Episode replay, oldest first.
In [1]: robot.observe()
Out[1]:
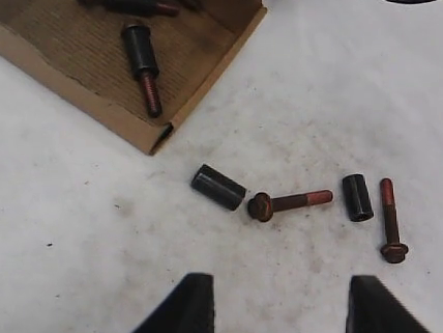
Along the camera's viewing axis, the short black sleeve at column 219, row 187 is 33.0cm out.
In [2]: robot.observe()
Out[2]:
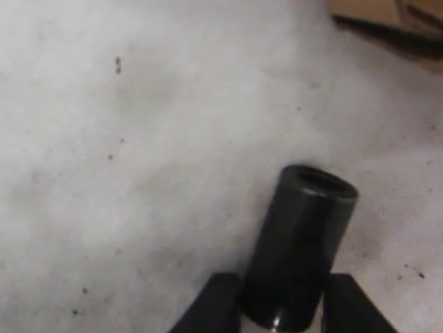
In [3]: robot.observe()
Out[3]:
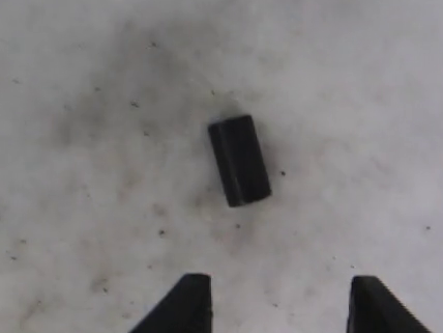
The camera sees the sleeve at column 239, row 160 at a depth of 19.7cm.
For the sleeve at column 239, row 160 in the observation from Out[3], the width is 1.8cm.
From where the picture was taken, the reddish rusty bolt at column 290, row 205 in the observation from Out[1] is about 35.9cm away.
